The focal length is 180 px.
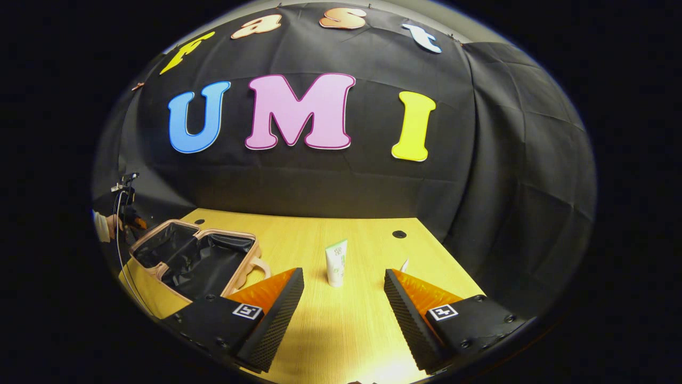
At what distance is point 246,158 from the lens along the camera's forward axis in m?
0.53

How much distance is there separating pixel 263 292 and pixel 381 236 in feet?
1.83

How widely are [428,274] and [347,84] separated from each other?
0.72 metres

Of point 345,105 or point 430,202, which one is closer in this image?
point 345,105

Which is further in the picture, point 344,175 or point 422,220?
point 422,220

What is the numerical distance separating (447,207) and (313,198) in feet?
2.14

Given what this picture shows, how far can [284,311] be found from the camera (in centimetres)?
8.2

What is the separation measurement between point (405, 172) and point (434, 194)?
0.21 m

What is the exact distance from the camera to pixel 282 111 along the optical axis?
1.537 feet

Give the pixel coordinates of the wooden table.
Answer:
(346, 330)

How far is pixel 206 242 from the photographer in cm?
40.6

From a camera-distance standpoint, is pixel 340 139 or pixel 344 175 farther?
pixel 344 175

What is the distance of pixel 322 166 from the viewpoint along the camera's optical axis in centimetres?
58.5

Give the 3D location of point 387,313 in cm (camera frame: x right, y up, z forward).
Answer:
(9.8, -28.6, 27.7)

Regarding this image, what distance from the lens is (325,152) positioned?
0.56m

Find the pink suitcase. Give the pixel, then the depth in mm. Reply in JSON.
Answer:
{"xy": [242, 266], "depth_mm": 325}

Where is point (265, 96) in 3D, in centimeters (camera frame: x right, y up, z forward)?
(-25.3, 37.6, 43.2)

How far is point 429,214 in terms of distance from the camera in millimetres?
745

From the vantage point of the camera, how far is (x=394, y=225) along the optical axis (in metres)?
0.68
